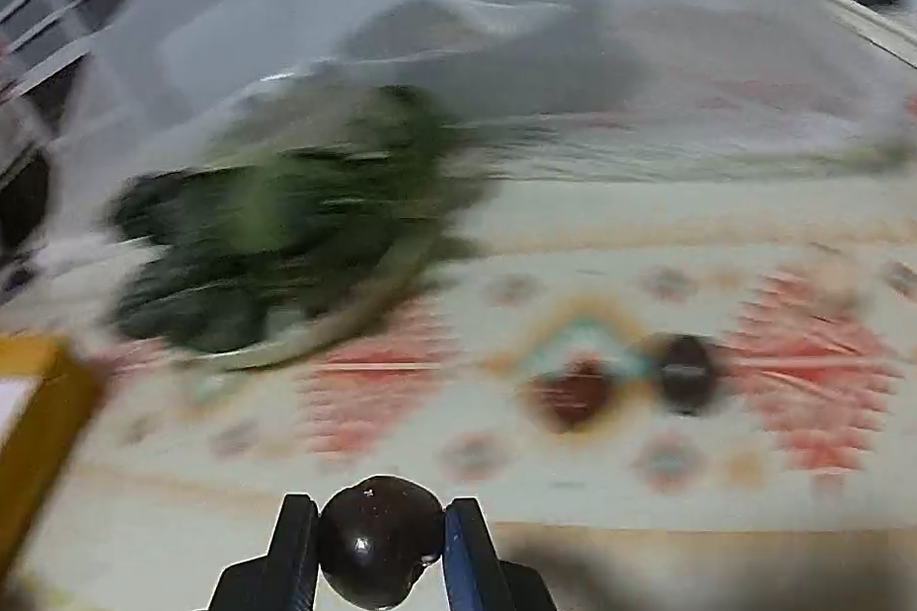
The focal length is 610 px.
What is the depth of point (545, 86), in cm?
29.9
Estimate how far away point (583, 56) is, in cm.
28.5
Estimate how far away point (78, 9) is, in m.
1.174
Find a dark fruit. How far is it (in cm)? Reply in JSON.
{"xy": [380, 529], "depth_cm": 11.2}
